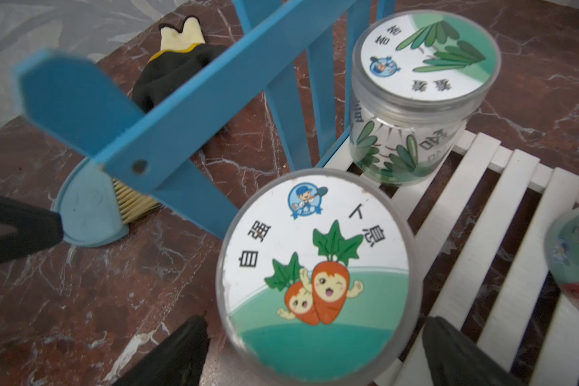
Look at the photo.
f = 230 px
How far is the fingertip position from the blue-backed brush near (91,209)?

roughly 28.0 cm

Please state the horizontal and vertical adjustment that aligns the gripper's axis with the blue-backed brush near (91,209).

left by 23.9 cm; down by 3.0 cm

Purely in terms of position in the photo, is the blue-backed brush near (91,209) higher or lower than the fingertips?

higher

